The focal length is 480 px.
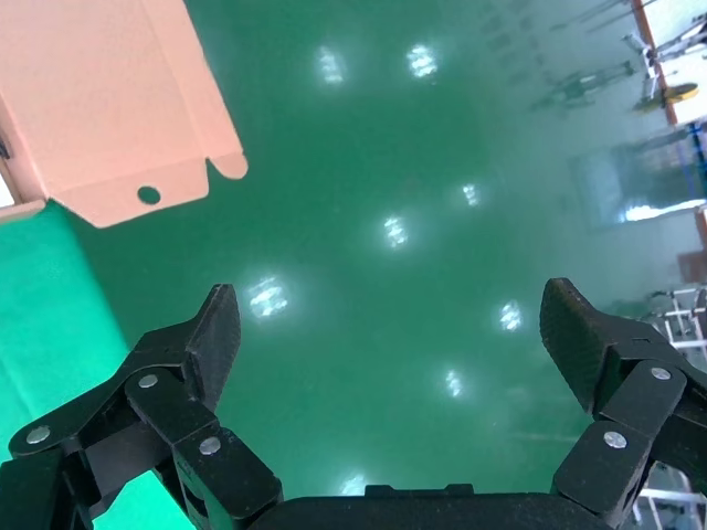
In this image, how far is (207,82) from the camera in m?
0.61

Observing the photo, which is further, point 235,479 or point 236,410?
point 236,410

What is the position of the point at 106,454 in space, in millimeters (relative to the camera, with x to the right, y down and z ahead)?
(-48, 37, 93)

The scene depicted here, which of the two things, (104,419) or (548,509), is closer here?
(548,509)

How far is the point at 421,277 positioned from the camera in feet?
3.12

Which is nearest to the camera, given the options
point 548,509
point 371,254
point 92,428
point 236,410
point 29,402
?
point 548,509

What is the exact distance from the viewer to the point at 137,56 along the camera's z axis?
1.783 ft

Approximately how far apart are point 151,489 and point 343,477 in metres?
0.29

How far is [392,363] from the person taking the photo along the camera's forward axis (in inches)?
33.20

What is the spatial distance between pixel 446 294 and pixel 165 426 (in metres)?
0.95

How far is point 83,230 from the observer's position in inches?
20.48

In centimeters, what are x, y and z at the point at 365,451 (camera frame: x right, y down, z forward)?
(1.9, 29.4, 75.6)

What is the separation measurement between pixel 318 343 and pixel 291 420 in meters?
0.12

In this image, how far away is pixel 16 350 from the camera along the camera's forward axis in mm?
459

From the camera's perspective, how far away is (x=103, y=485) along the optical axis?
0.311ft

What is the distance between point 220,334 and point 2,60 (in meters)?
0.48

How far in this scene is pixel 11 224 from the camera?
0.47 m

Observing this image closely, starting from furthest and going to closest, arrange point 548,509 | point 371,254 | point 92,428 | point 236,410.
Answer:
point 371,254 > point 236,410 > point 92,428 > point 548,509

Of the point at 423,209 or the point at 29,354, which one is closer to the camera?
the point at 29,354

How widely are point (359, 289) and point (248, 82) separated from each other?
0.37m

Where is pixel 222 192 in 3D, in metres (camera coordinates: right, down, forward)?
(-0.175, -0.097, 0.648)

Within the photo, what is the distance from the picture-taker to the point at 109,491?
97 millimetres

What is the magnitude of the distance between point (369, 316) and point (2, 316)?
0.52 meters
